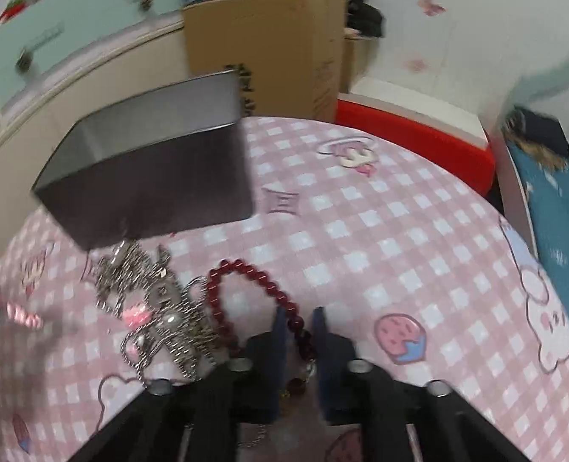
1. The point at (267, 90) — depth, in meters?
Somewhere near 0.720 meters.
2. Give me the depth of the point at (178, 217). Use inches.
Looks like 6.0 inches.
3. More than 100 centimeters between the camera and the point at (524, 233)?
no
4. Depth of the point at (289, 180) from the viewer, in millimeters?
Approximately 188 millimeters.
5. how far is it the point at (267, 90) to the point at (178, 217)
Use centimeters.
approx 70.6 centimeters
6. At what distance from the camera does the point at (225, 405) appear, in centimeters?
Somewhere near 5.8 centimeters.
